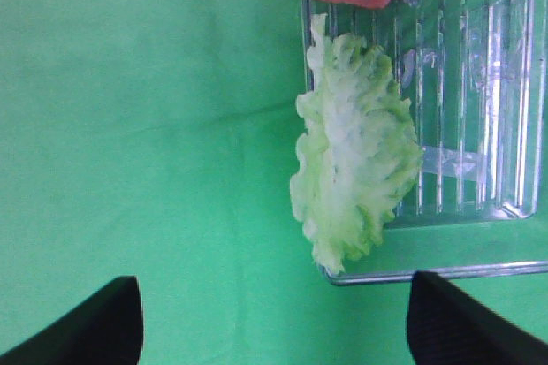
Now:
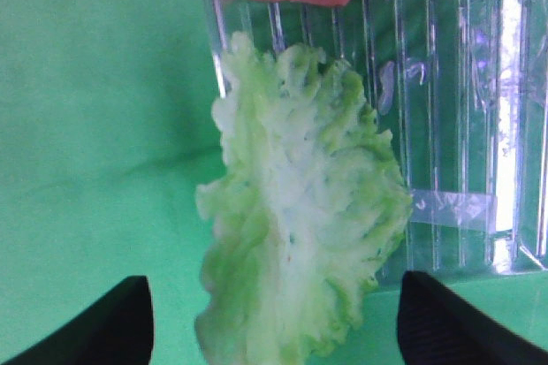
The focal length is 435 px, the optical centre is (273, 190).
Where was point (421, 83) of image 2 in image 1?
[432, 67]
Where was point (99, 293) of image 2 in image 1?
[177, 219]
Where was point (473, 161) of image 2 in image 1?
[468, 128]
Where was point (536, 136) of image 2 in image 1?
[514, 111]
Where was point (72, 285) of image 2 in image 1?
[157, 210]
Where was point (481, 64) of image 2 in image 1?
[475, 56]
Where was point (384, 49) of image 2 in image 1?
[407, 40]
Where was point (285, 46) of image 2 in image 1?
[338, 34]
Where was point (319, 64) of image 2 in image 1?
[361, 47]
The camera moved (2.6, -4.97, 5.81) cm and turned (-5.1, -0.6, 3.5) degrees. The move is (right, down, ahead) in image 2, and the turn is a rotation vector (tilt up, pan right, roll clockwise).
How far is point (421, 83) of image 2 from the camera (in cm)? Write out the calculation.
In image 1: (432, 67)
Lens distortion: small
Corrected for the turn = (432, 67) rotated by (5.1, 0.6, -3.5) degrees = (433, 13)
Parallax in y = 13 - 83 = -70 px
Pixels from centre = 13 - 190 = -177 px
Depth = (focal length × move down - pixels from centre × move ahead) / parallax = (435 × (-4.97) - (-177) × 5.81) / (-70) = (-2161.95 - (-1028.37)) / (-70) = -1133.58 / (-70) = 16.2 cm
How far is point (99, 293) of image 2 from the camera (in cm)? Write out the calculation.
In image 1: (177, 219)
Lens distortion: small
Corrected for the turn = (177, 219) rotated by (5.1, 0.6, -3.5) degrees = (183, 186)
Parallax in y = 186 - 293 = -107 px
Pixels from centre = 186 - 190 = -4 px
Depth = (focal length × move down - pixels from centre × move ahead) / parallax = (435 × (-4.97) - (-4) × 5.81) / (-107) = (-2161.95 - (-23.24)) / (-107) = -2138.71 / (-107) = 20.0 cm
